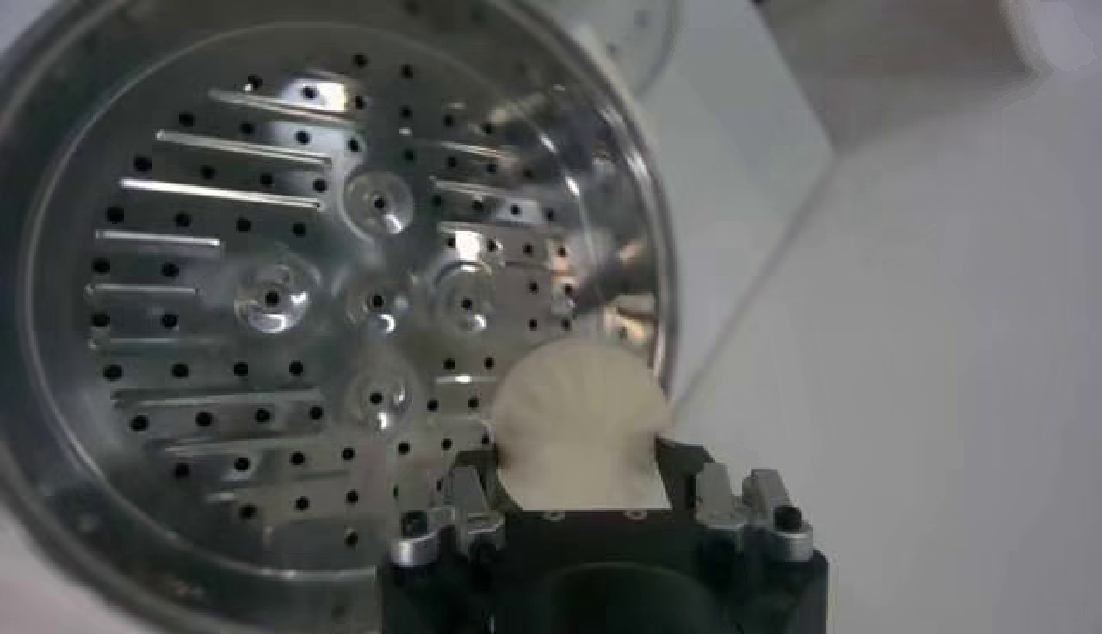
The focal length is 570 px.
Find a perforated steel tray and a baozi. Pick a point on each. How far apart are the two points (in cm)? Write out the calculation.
Perforated steel tray: at (309, 293), depth ≈ 28.3 cm
Baozi: at (577, 426), depth ≈ 23.9 cm
Offset in the image plane ≈ 14.5 cm
Depth offset = 28.3 - 23.9 = 4.4 cm
Distance = sqrt(offset in the image plane^2 + depth offset^2) = sqrt(14.5^2 + 4.4^2) = 15.2 cm
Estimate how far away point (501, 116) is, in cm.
33.8
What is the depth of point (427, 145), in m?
0.32
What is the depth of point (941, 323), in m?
0.48
